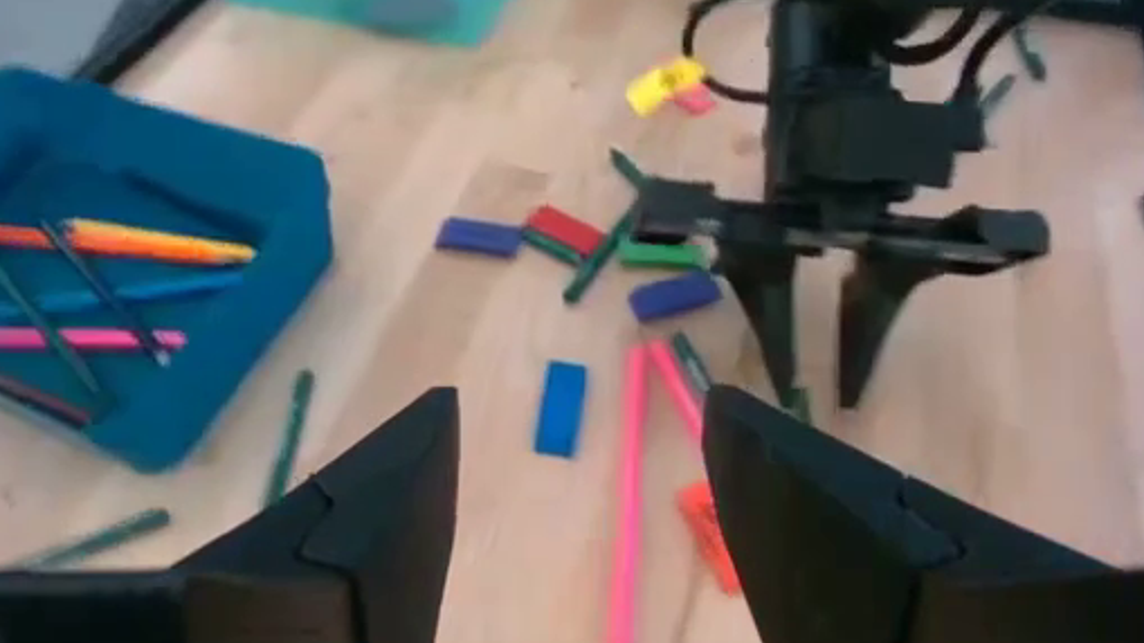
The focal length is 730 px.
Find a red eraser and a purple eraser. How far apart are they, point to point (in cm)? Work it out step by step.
Red eraser: pixel (560, 230), depth ≈ 44.1 cm
Purple eraser: pixel (475, 237), depth ≈ 44.2 cm
Gap across the image ≈ 5.2 cm
Depth gap = 44.2 - 44.1 = 0.1 cm
Straight-line distance = √(gap across the image² + depth gap²) = √(5.2² + 0.1²) = 5.2 cm
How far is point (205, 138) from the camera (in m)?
0.424
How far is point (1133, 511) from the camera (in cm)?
33.3
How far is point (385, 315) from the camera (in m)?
0.416
